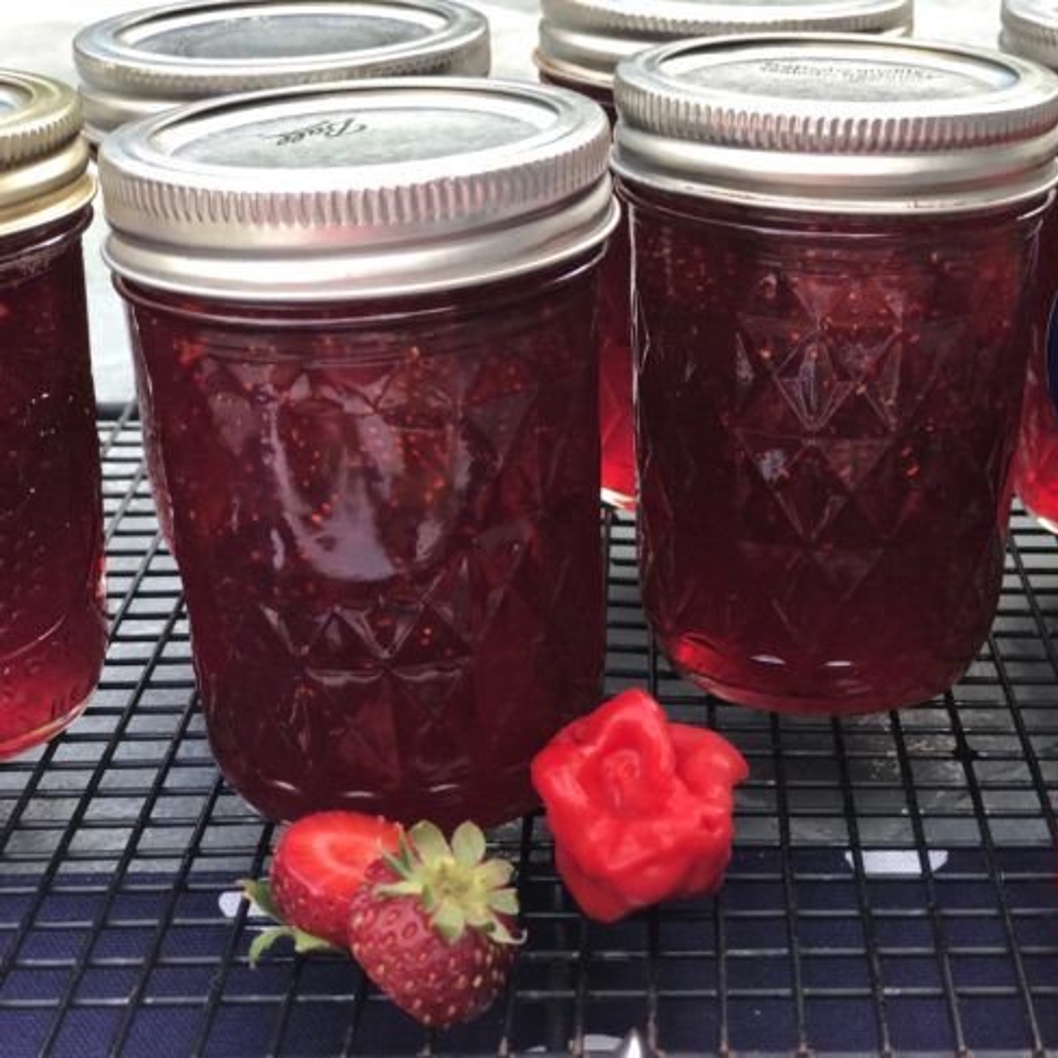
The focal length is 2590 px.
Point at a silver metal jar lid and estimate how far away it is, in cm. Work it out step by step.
Pixel: (358, 187)
Edge pixels: (107, 209), (605, 170)
Size in pixels = √((605 - 107)² + (209 - 170)²) = 500 px
Physical size ≈ 6.9 cm
Depth = focal length · physical size / size in pixels = 2590 · 6.9 / 500 = 35.7 cm
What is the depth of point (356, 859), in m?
0.37
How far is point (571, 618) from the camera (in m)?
0.40
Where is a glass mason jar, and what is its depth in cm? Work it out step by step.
Pixel: (376, 430)
Edge pixels: (343, 85), (408, 820)
Size in pixels = √((408 - 343)² + (820 - 85)²) = 738 px
Physical size ≈ 10.7 cm
Depth = focal length · physical size / size in pixels = 2590 · 10.7 / 738 = 37.6 cm
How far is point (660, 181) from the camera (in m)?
0.40
